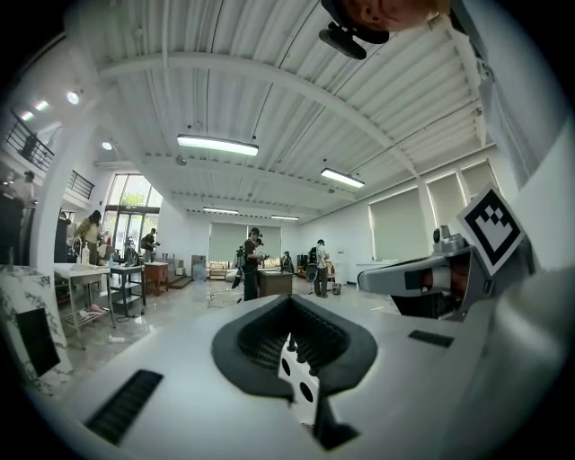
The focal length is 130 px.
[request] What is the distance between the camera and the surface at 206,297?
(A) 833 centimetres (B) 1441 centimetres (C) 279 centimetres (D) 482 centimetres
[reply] (C)
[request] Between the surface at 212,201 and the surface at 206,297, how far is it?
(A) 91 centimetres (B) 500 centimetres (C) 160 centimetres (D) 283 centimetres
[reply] (D)
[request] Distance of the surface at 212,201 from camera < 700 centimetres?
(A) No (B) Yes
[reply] (B)
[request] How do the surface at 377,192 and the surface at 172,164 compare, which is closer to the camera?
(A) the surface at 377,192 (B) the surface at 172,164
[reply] (B)
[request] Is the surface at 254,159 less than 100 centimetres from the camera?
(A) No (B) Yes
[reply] (A)
